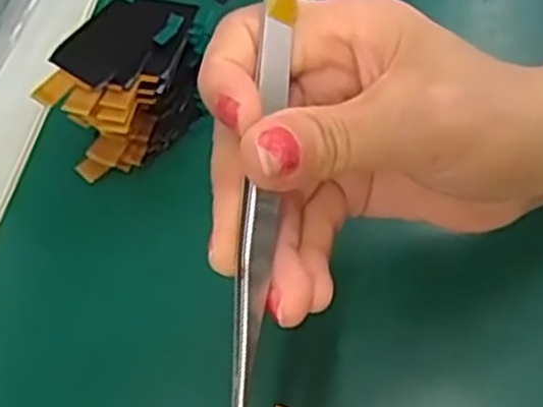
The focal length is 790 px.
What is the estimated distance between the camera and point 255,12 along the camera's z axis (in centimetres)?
22.0

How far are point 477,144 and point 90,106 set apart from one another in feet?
0.48

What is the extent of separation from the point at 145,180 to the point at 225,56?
0.13 m

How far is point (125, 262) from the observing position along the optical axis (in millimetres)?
322

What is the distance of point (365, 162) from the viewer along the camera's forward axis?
0.684ft

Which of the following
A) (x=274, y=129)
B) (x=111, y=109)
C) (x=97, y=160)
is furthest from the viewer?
(x=97, y=160)

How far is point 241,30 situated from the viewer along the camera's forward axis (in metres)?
0.22

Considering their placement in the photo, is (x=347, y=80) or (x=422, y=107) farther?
(x=347, y=80)

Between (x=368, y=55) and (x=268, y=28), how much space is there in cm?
2.8

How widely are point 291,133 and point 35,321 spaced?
0.526 ft

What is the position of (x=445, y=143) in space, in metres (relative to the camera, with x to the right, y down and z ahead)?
(0.046, -0.016, 0.206)

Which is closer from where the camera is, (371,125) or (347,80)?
(371,125)

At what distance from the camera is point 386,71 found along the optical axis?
0.710ft

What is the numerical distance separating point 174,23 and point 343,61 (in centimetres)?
9.8

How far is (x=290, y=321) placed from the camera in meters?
0.21

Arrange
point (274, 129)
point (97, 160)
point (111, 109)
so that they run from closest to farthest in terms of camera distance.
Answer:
point (274, 129), point (111, 109), point (97, 160)

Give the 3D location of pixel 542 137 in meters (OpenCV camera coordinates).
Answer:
(0.078, -0.019, 0.221)

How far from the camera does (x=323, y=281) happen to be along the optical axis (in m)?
0.21

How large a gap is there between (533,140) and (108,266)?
0.579 ft

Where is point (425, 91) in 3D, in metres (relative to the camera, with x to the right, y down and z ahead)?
(0.041, -0.030, 0.206)

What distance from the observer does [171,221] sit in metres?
0.32

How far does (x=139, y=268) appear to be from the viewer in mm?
319
